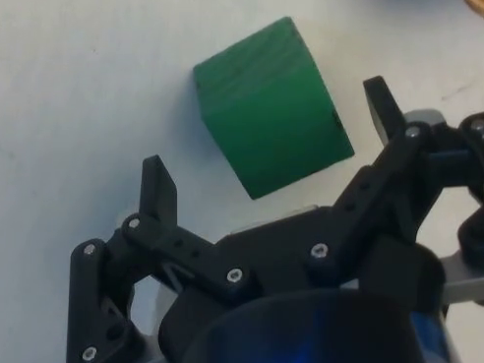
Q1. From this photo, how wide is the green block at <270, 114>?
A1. Maybe 0.047 m.

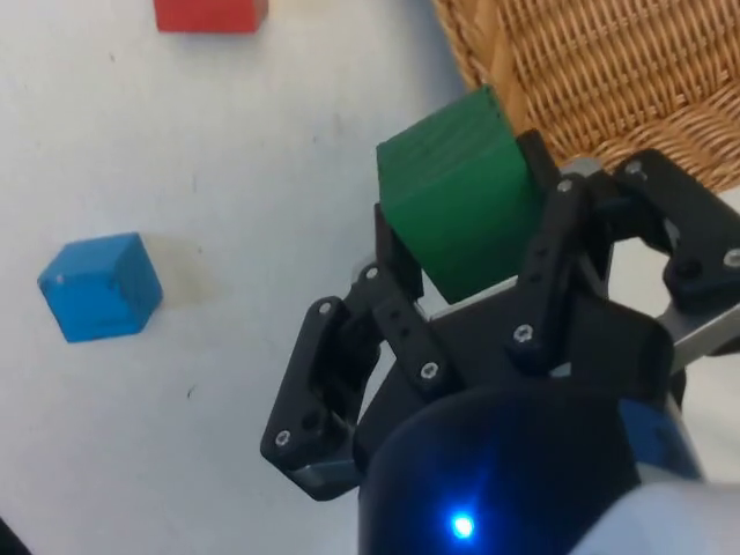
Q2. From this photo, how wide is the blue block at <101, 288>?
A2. Maybe 0.070 m.

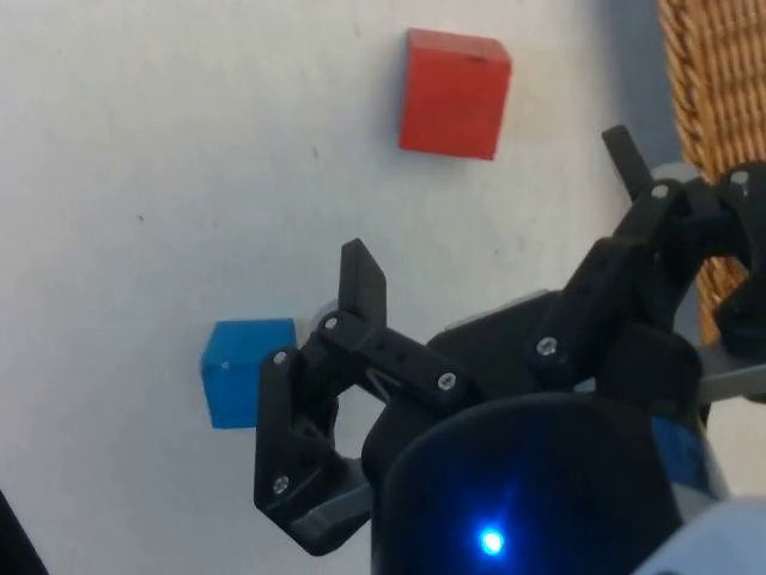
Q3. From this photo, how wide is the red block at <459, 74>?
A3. Maybe 0.048 m.

